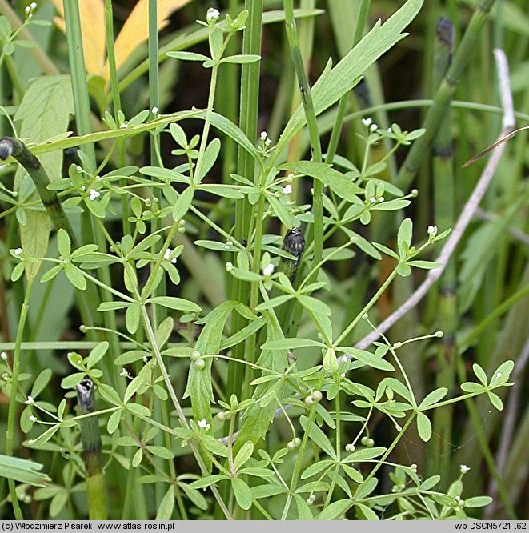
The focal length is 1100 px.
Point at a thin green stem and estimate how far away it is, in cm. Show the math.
Position in the image: (13, 393)
Edge pixels: (15, 518), (32, 275)
Span in the image = sqrt((32 - 15)^2 + (518 - 275)^2) = 244 px
Actual span: about 6.9 cm
Distance = focal length * actual span / span in the image = 1100 * 6.9 / 244 = 31.1 cm
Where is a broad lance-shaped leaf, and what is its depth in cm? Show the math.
Position in the image: (40, 128)
Edge pixels: (30, 274), (50, 77)
Span in the image = sqrt((50 - 30)^2 + (274 - 77)^2) = 198 px
Actual span: about 5.9 cm
Distance = focal length * actual span / span in the image = 1100 * 5.9 / 198 = 32.8 cm
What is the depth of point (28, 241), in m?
0.317
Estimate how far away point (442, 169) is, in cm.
41.9
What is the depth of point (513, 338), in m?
0.447
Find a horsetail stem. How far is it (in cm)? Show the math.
Position in the image: (448, 274)
Edge pixels: (442, 18), (442, 469)
Span in the image = 469 - 18 = 451 px
Actual span: about 17.1 cm
Distance = focal length * actual span / span in the image = 1100 * 17.1 / 451 = 41.7 cm
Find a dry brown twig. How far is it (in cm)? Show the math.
Position in the image: (466, 209)
Edge pixels: (365, 348), (504, 53)
Span in the image = sqrt((504 - 365)^2 + (348 - 53)^2) = 326 px
Actual span: about 11.9 cm
Distance = focal length * actual span / span in the image = 1100 * 11.9 / 326 = 40.2 cm
